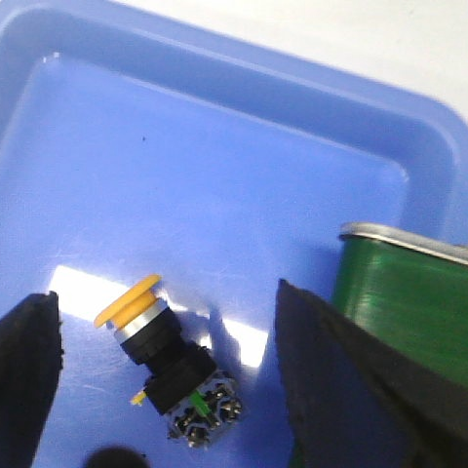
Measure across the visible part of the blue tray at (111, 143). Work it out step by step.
True size ≈ 21.0 cm
Edge pixels: (107, 444), (230, 40)
Size in pixels = √((230 - 107)² + (444 - 40)²) = 422 px
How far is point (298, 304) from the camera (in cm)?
10.9
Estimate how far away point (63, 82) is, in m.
0.273
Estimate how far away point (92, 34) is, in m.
0.251
